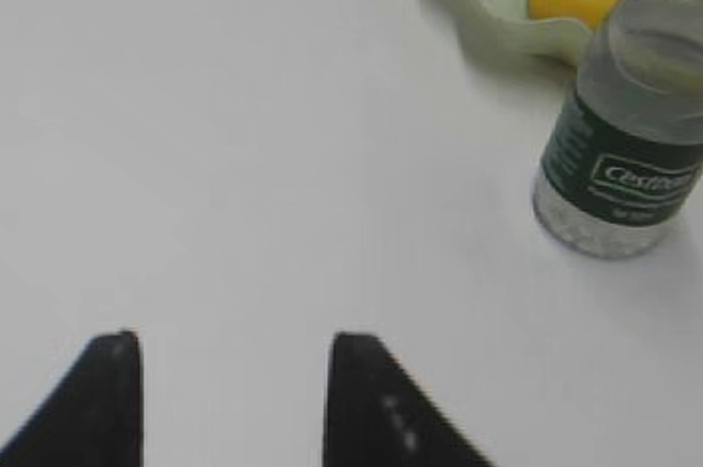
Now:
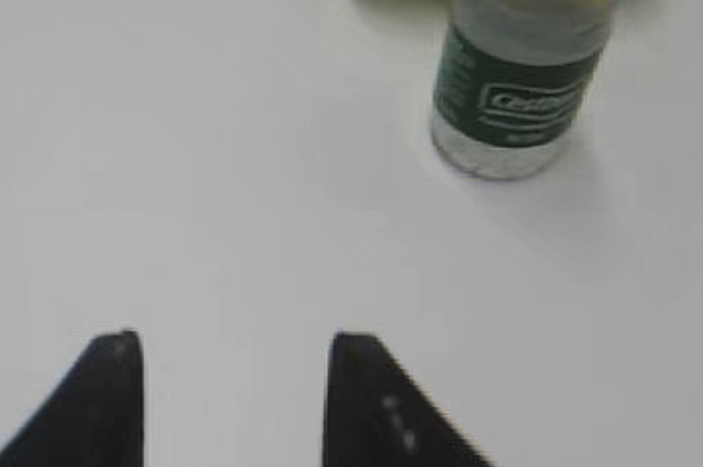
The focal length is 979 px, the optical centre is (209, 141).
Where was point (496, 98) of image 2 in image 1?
[608, 170]
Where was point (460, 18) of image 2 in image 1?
[582, 87]
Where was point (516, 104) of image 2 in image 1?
[628, 179]
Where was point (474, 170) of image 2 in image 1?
[573, 242]
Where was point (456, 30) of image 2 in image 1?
[577, 97]
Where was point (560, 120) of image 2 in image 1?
[669, 203]
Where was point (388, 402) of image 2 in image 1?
on the gripper
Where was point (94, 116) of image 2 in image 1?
[202, 133]
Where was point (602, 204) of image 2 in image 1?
[695, 296]
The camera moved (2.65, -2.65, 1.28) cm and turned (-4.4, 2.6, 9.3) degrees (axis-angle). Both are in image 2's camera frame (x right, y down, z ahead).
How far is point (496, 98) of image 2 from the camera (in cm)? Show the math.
In image 1: (608, 170)
Lens distortion: small
Without the rotation = (608, 170) rotated by (4.4, -2.6, -9.3) degrees = (552, 35)
Parallax in y = 35 - 98 = -63 px
Pixels from centre = 35 - 141 = -106 px
Depth = (focal length · move down - pixels from centre · move ahead) / parallax = (979 · (-2.65) - (-106) · 1.28) / (-63) = (-2594.35 - (-135.68)) / (-63) = -2458.67 / (-63) = 39.0 cm
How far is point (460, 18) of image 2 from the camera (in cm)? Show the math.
In image 1: (582, 87)
Lens distortion: small
Without the rotation = (582, 87) rotated by (4.4, -2.6, -9.3) degrees = (516, -43)
Parallax in y = -43 - 18 = -61 px
Pixels from centre = -43 - 141 = -184 px
Depth = (focal length · move down - pixels from centre · move ahead) / parallax = (979 · (-2.65) - (-184) · 1.28) / (-61) = (-2594.35 - (-235.52)) / (-61) = -2358.83 / (-61) = 38.7 cm
